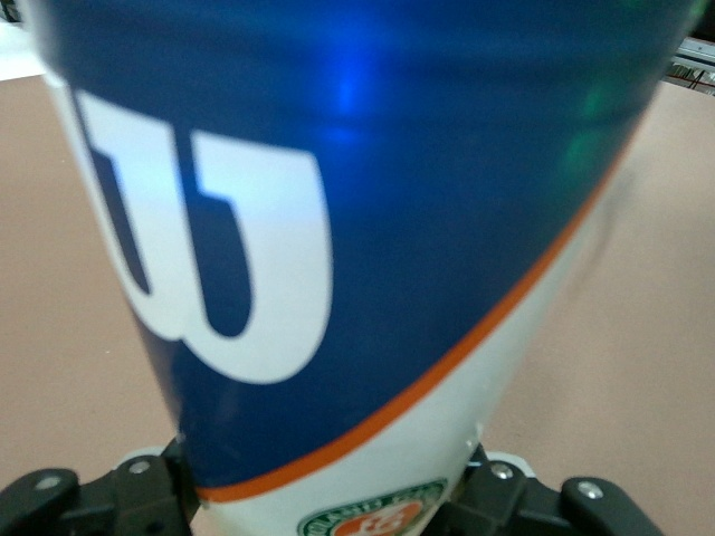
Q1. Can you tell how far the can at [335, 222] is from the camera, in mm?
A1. 56

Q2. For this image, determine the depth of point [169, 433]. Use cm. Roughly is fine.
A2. 21

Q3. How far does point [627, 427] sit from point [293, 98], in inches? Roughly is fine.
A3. 11

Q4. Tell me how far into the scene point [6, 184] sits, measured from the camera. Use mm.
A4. 328

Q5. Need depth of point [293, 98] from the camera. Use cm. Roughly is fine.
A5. 5

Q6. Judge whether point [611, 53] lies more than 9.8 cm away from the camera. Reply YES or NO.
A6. NO

